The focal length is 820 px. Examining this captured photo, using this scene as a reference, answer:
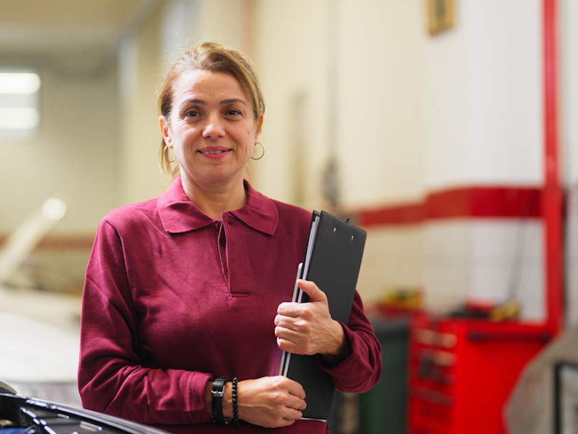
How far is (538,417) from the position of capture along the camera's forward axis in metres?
3.43

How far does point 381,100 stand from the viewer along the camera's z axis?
5.16 meters

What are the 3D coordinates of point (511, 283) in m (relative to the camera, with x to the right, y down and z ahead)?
(1.06, 0.32, 4.02)

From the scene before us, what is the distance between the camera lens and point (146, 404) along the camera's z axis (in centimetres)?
127

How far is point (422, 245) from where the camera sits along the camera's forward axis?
471 cm

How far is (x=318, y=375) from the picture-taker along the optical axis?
53.6 inches

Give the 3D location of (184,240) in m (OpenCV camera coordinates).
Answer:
(-0.18, 0.04, 1.38)

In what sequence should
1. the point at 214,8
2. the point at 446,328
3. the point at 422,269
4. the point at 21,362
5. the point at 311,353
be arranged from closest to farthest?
1. the point at 311,353
2. the point at 21,362
3. the point at 446,328
4. the point at 422,269
5. the point at 214,8

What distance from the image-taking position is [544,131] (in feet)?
13.0

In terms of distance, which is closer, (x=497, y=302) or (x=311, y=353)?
(x=311, y=353)

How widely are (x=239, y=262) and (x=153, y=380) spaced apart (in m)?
0.24

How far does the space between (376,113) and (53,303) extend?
2.38 m

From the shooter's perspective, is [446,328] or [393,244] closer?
[446,328]

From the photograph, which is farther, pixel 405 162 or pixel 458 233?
pixel 405 162

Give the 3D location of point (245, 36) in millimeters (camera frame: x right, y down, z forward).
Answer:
(-417, -1716, 7772)

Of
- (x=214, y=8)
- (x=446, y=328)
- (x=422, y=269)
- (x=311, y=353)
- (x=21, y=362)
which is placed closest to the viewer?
(x=311, y=353)

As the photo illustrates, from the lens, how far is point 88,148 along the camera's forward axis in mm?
13803

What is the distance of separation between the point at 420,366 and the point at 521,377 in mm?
590

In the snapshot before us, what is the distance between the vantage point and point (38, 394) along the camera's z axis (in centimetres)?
273

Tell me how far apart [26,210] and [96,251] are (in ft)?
41.4

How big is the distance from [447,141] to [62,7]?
794cm

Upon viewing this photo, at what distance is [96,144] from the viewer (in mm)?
13867

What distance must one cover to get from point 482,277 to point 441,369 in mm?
507
